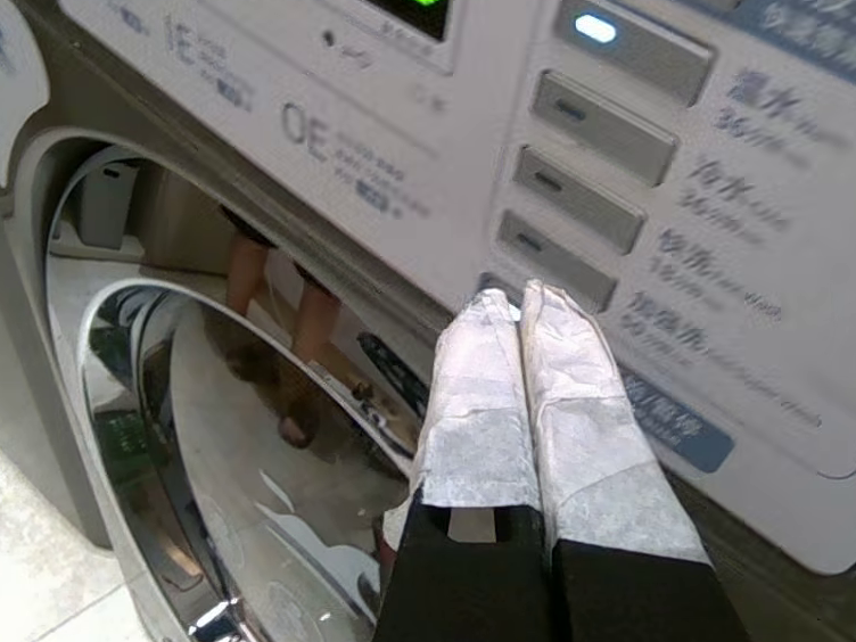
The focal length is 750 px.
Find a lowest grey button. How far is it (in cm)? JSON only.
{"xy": [607, 125], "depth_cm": 13.6}
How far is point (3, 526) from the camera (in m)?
1.158
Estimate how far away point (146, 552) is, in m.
0.657
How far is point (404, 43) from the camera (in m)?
0.159
